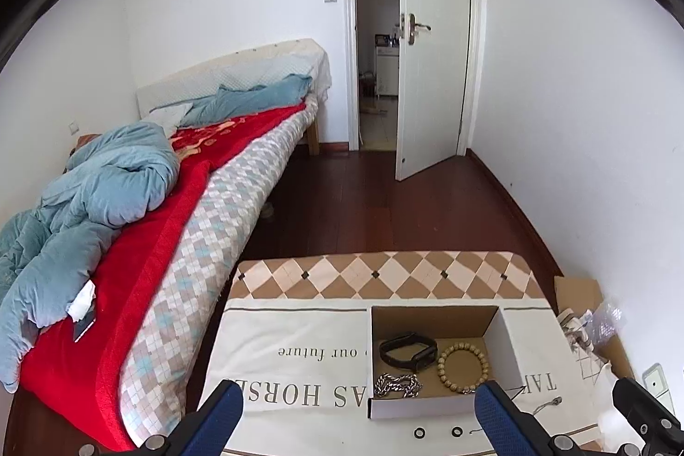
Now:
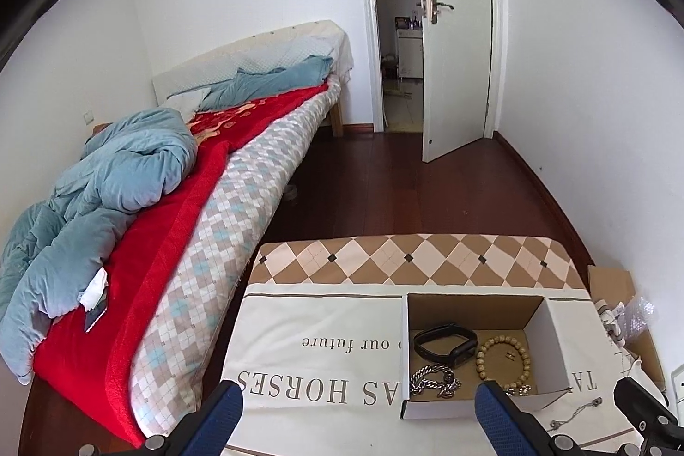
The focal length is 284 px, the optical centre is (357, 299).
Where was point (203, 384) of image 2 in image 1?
[187, 392]
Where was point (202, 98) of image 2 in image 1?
[184, 113]
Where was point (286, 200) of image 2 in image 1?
[263, 218]
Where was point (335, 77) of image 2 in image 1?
[313, 96]
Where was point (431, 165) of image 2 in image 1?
[404, 183]
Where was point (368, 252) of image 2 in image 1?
[338, 270]
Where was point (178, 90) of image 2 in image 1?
[161, 104]
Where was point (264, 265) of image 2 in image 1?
[242, 282]
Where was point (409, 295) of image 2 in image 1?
[373, 308]
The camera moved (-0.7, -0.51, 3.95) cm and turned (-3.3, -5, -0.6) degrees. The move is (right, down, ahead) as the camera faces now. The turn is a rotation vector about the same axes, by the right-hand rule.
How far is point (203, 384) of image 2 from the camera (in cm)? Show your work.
In image 1: (187, 392)
Lens distortion: too large to triangulate
Estimated depth ~ 40.7 cm
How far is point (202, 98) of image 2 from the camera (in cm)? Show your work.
In image 1: (184, 113)
Lens distortion: too large to triangulate
Estimated depth ~ 137.1 cm
